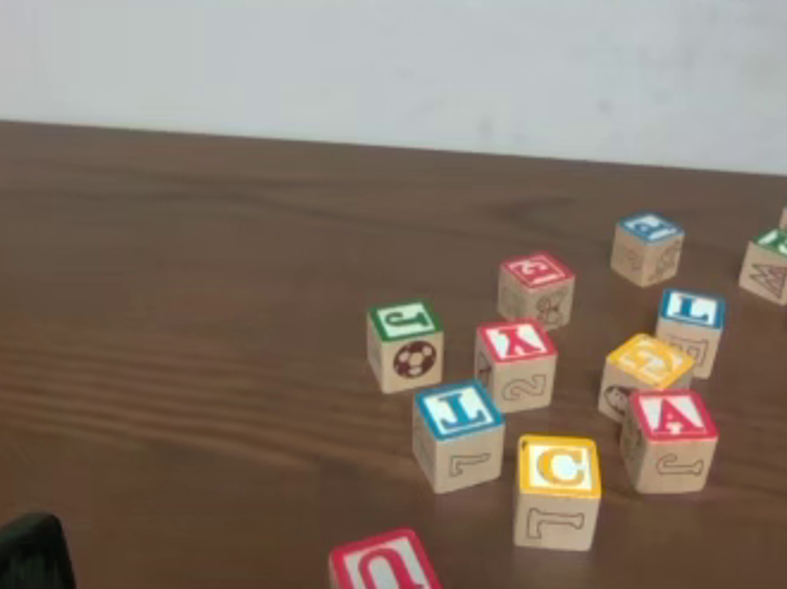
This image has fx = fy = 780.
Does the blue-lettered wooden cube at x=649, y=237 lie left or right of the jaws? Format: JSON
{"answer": "right"}

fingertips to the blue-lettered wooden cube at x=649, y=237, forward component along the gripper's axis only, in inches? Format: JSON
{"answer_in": 13.4}

